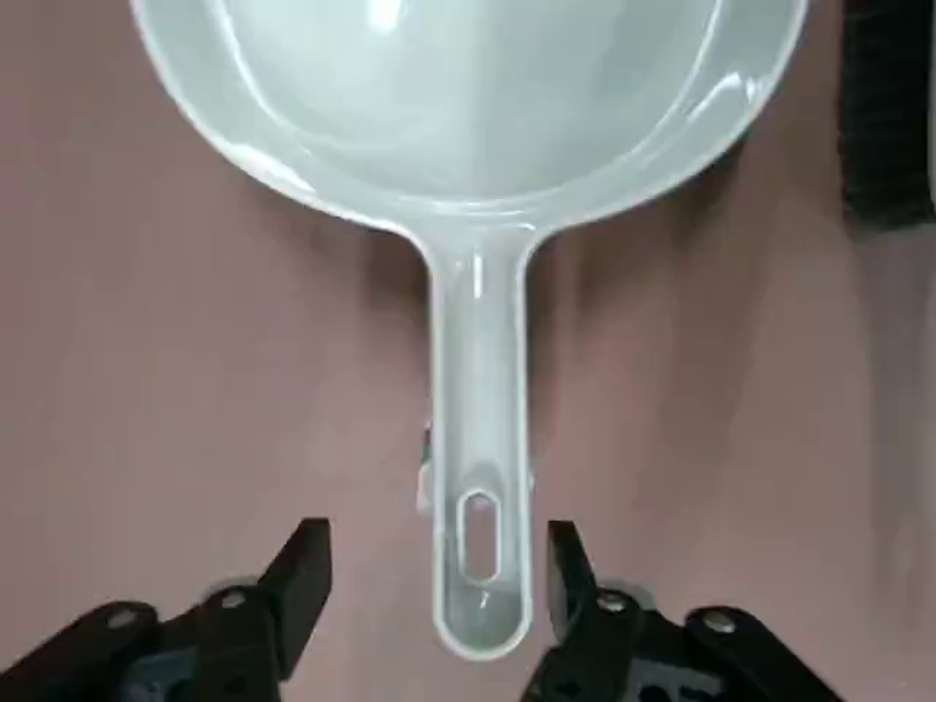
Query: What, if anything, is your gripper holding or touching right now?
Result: Nothing; its jaws are open
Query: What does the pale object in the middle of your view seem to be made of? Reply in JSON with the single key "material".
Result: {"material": "plastic"}
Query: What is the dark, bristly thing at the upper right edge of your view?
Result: It looks like a brush with black bristles.
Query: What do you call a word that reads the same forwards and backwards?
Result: A word that reads the same in both directions is called a palindrome.
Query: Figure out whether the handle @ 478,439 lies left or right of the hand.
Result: Right.
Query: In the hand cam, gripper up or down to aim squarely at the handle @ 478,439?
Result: Up.
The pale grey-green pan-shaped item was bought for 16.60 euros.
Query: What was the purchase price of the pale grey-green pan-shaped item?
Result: 16.60 euros
